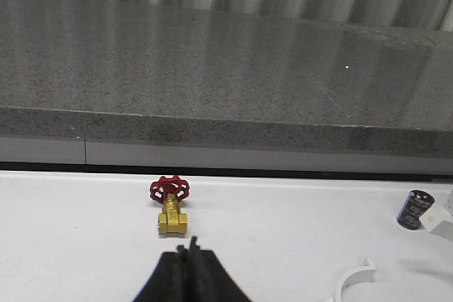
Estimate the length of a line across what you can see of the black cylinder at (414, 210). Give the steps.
Real size ~ 5.4 cm
Edge pixels: (406, 228), (424, 192)
Size in pixels = sqrt((424 - 406)**2 + (228 - 192)**2) = 40 px
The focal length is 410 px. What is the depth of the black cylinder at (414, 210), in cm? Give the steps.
Depth = focal length * real size / size in pixels = 410 * 5.4 / 40 = 55.4 cm
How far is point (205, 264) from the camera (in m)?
0.11
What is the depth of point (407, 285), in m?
0.47
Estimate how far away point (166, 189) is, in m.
0.53
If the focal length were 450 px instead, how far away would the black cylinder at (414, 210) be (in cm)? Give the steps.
Depth = focal length * real size / size in pixels = 450 * 5.4 / 40 = 60.8 cm
